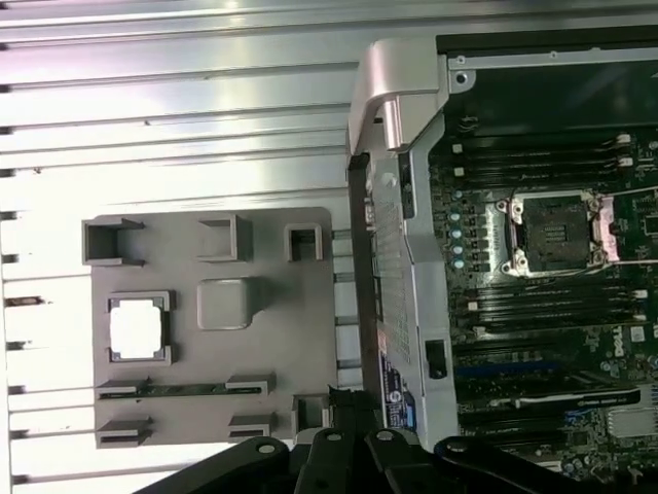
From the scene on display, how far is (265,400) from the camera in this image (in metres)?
0.364

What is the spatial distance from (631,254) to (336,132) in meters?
0.290

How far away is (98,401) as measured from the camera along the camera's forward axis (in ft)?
1.182

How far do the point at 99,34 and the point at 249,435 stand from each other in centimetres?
39.3

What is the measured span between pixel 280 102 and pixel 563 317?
32.3cm

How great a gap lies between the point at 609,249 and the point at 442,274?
0.790 ft

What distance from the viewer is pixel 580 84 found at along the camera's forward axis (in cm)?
25.3

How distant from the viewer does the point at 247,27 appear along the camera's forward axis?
0.385 meters

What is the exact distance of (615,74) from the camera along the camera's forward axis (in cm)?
23.8

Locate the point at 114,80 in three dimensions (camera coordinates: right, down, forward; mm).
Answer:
(-200, -162, 380)

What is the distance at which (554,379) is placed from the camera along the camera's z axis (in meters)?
0.317

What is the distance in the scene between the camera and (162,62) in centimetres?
38.1

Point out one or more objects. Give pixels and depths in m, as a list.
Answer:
- cpu [139, 331]: 0.350 m
- motherboard [535, 341]: 0.358 m

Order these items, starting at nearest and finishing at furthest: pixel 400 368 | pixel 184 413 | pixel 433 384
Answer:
1. pixel 433 384
2. pixel 400 368
3. pixel 184 413

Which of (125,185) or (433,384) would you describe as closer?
(433,384)

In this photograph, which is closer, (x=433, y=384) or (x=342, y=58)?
(x=433, y=384)

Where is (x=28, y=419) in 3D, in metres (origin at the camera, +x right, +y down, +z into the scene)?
(-0.272, 0.151, 0.367)

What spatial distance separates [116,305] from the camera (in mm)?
353
